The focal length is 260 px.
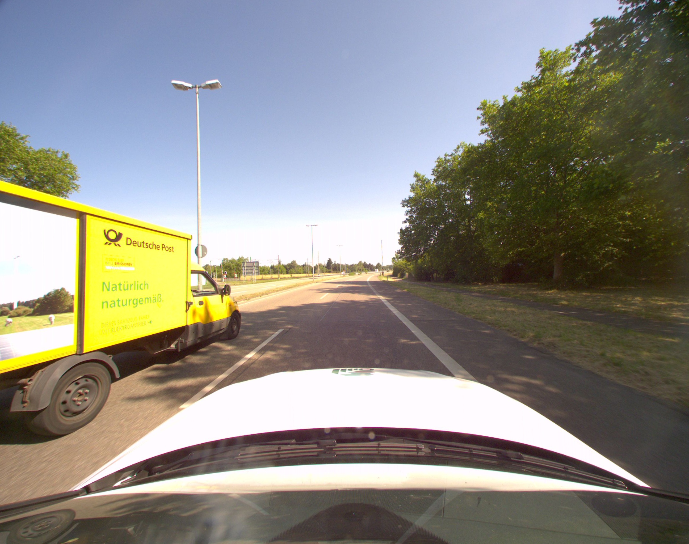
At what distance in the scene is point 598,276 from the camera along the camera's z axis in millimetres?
18347

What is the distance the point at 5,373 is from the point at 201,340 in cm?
273

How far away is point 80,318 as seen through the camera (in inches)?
100.0

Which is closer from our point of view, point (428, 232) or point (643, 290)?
point (643, 290)

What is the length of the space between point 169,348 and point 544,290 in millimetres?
21726

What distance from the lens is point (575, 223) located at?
17058 millimetres

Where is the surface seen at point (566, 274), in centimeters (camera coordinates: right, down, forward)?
(1595, 29, 1894)

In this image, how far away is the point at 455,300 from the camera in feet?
42.7

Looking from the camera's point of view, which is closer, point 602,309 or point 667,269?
point 602,309

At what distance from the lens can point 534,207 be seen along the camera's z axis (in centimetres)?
1485

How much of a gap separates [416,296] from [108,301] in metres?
14.4

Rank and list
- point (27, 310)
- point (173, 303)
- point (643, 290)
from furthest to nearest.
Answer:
point (643, 290) > point (173, 303) > point (27, 310)

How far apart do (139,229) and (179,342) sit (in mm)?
1826

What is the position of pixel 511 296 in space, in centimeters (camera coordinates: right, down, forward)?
(1039, 164, 1652)

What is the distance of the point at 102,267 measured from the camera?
2786mm

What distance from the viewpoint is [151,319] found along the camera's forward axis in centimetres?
352

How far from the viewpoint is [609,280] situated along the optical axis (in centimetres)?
1925

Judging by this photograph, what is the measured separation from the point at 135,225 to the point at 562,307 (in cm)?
1494

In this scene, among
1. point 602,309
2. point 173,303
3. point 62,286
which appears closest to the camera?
point 62,286

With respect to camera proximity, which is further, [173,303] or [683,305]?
[683,305]

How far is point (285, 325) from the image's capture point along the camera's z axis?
7.36 metres

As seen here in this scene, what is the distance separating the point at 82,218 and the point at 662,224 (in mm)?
17685

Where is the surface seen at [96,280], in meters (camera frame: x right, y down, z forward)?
(-2.68, 0.11, 2.74)
